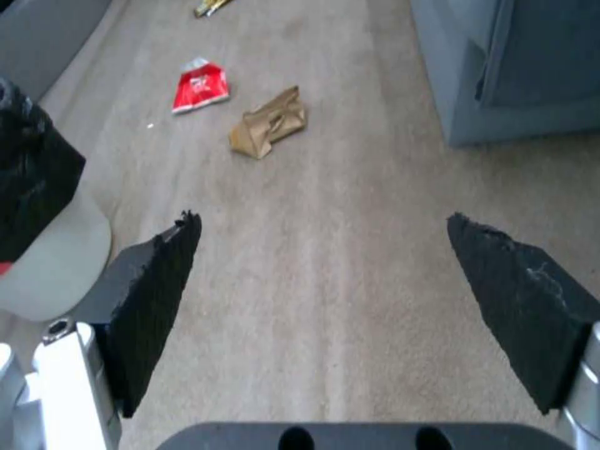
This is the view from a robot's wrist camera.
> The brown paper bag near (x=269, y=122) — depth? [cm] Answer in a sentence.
The brown paper bag near (x=269, y=122) sits 67.7 cm from the camera.
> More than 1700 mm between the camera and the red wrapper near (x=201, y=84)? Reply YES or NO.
NO
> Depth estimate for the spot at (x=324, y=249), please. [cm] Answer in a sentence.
The spot at (x=324, y=249) appears at a camera distance of 53.8 cm.
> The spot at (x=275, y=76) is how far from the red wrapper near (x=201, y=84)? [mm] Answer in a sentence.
The red wrapper near (x=201, y=84) and the spot at (x=275, y=76) are 197 mm apart.
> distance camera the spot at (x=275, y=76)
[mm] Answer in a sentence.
Looking through the camera, the spot at (x=275, y=76) is about 808 mm away.
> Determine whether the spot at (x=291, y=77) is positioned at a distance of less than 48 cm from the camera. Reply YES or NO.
NO
